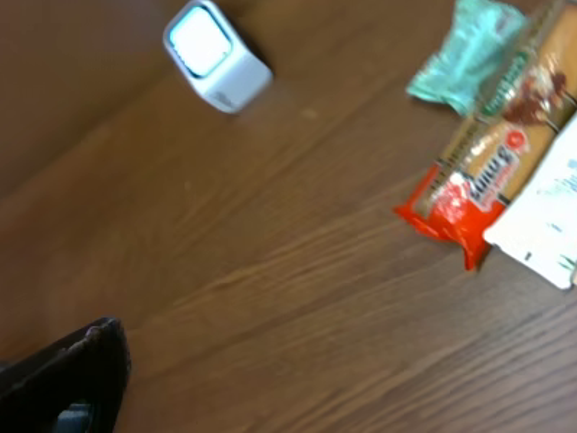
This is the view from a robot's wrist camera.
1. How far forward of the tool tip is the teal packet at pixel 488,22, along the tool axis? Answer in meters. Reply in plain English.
To be level with the teal packet at pixel 488,22, the gripper must still advance 0.410 meters.
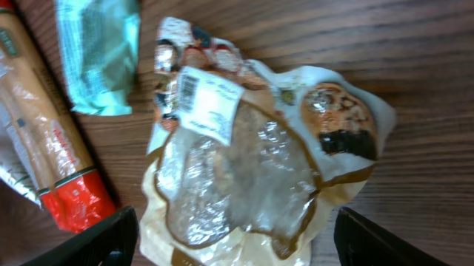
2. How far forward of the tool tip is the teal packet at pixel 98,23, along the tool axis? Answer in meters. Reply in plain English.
To be level with the teal packet at pixel 98,23, the gripper must still advance 0.118 meters.
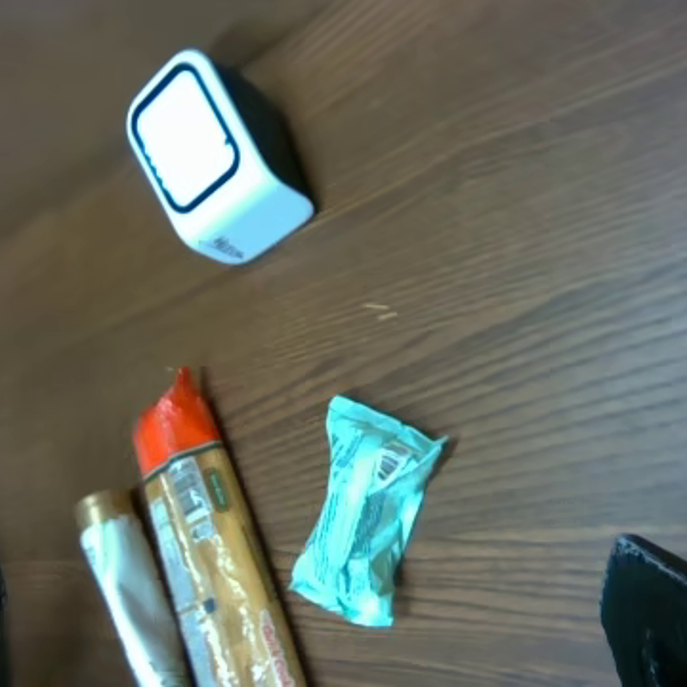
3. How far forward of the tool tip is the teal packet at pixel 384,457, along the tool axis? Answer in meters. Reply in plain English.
To be level with the teal packet at pixel 384,457, the gripper must still advance 0.225 meters.
